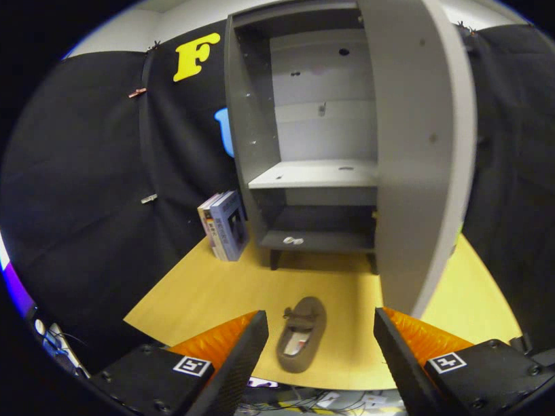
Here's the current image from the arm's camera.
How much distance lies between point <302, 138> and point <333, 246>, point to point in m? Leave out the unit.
0.441

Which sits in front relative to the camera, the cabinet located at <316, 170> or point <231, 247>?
cabinet located at <316, 170>

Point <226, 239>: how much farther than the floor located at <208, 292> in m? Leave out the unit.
0.107

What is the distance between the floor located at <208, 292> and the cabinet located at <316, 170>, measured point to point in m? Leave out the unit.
0.546

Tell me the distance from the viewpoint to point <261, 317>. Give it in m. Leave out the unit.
0.127

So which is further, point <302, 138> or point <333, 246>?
point <302, 138>

